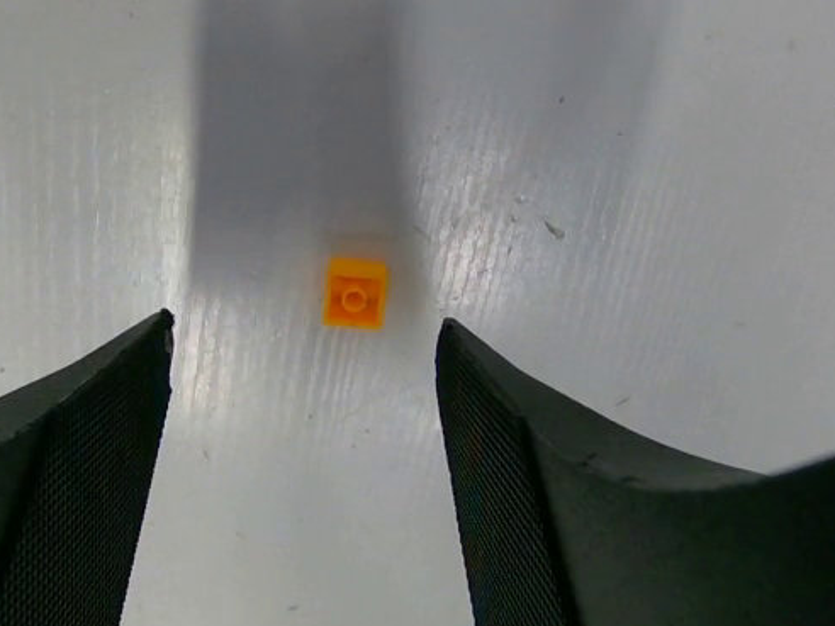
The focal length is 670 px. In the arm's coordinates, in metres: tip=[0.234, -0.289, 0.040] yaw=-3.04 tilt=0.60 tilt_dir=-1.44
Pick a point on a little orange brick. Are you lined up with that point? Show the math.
Little orange brick: at (355, 292)
Going straight down, the gripper lands at: (310, 277)
Offset right in the image ≈ 0.013 m
Offset up in the image ≈ -0.003 m
Image right, in the arm's axes = (cos(yaw), sin(yaw)) = (cos(-3.04), sin(-3.04)) = (-0.995, -0.101)
Image up, in the arm's axes = (-sin(yaw), cos(yaw)) = (0.101, -0.995)
Move = offset right × image right + offset up × image up = 0.013 × (-0.995, -0.101) + (-0.003) × (0.101, -0.995) = (-0.013, 0.002) m
New position = tip + move = (0.234, -0.289) + (-0.013, 0.002) = (0.221, -0.287) m
Length of the move = √((-0.013)² + 0.002²) = 0.013 m
Lined up (within 0.02 m)? 0.013 < 0.02, so yes
